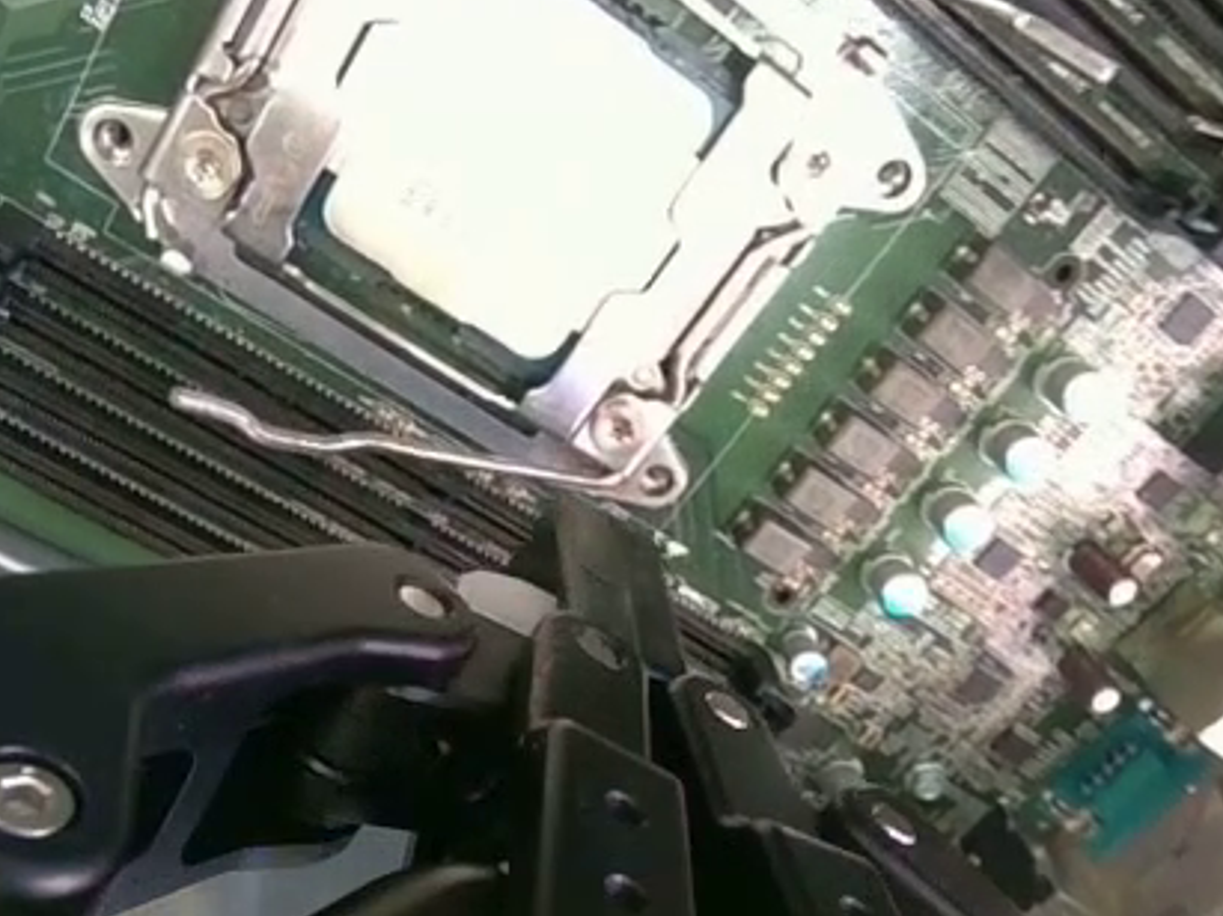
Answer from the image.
Prompt: Is the width of the cpu above 4in?
Response: no

Prompt: how far away is the lever at column 290, row 438 from the cpu at column 504, row 147
Response: 2.2in

Prompt: What's the depth to the cpu?
Response: 6.2in

